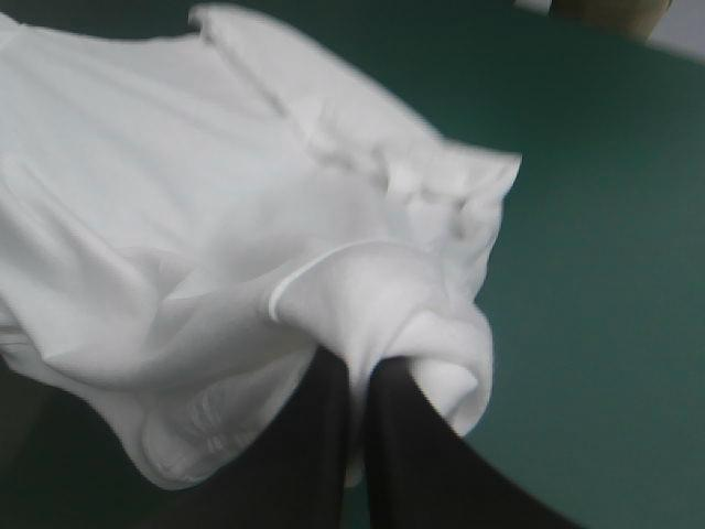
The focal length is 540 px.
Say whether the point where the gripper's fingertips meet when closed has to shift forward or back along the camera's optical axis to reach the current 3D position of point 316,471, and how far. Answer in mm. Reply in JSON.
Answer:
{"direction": "back", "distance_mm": 51}

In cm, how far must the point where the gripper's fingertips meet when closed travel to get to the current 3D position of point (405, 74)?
47.8

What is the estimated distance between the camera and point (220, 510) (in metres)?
0.061

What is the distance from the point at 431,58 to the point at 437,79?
0.033m

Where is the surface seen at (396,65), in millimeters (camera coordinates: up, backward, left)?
(178, -561, -46)

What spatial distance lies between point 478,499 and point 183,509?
34 mm

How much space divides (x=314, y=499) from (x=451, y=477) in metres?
0.018

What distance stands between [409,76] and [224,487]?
527mm

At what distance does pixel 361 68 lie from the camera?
555 millimetres

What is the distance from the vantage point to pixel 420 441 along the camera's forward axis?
80 mm

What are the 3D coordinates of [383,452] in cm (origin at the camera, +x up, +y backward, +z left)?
(-3.1, -7.9, -0.5)

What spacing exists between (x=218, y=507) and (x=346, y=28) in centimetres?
59.2

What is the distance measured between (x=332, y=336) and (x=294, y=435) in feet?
0.116

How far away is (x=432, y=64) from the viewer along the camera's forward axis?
1.841 ft

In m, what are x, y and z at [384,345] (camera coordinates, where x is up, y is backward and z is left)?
(-0.022, -0.110, -0.007)

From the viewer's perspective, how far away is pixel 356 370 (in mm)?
106

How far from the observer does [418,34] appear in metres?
0.587

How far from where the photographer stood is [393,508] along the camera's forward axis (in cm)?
6.4

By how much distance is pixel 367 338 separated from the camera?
0.111 m

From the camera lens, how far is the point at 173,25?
607 mm

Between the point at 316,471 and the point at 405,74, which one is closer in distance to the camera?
the point at 316,471
